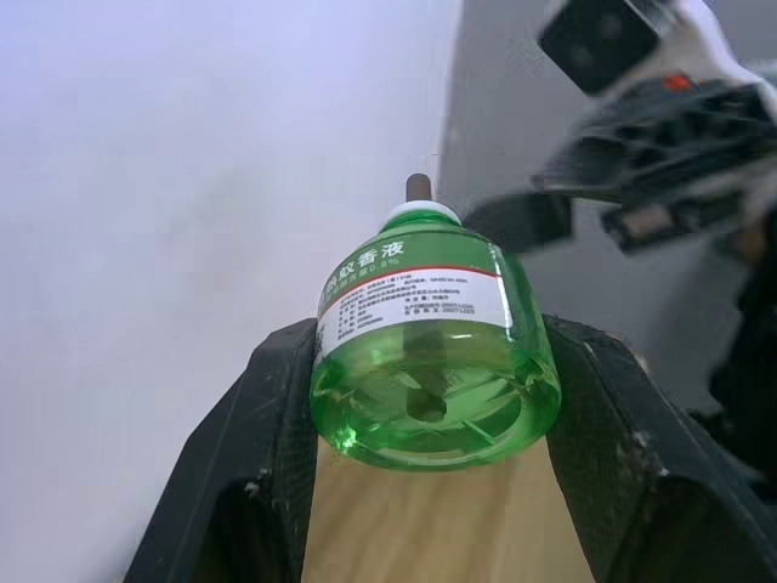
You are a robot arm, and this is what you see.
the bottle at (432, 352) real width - 0.038 meters
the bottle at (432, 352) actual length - 0.056 meters
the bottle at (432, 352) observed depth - 0.069 meters
